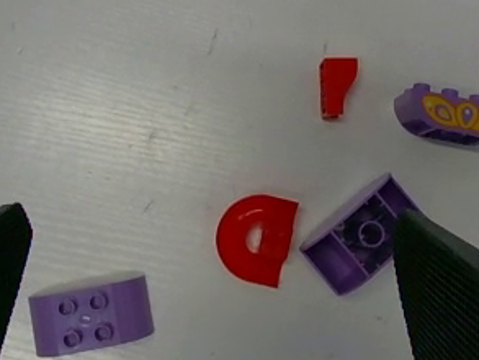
### If the photo were cut vertically halfway between the red half-disc and the purple square brick at (360, 236), would the purple square brick at (360, 236) be on the left or right piece? Return JSON.
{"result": "right"}

### In the camera's image, would moving the red half-disc straight to the right head it toward the purple square brick at (360, 236)? Return JSON.
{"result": "yes"}

### With sorted(objs, key=lambda o: o.x), would the light purple plate at (92, 313) appear before or after a detection at the image's centre column? Return JSON.
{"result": "before"}

